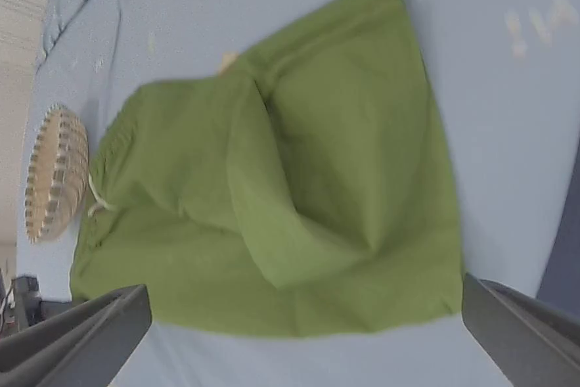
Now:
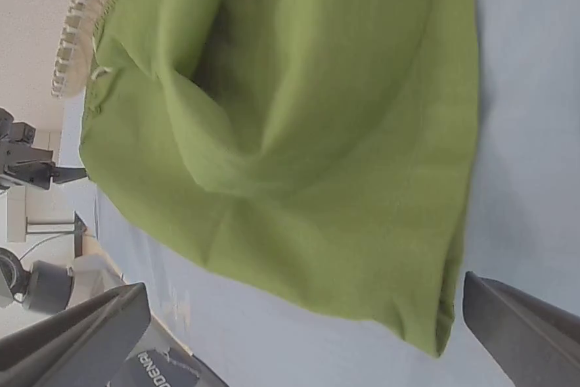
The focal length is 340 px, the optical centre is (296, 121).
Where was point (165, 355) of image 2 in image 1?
out of view
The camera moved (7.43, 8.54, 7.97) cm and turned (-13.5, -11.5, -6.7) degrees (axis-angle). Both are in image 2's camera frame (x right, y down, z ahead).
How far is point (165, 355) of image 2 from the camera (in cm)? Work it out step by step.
In image 1: out of view, so can't triangulate
Estimated depth ≈ 25.5 cm
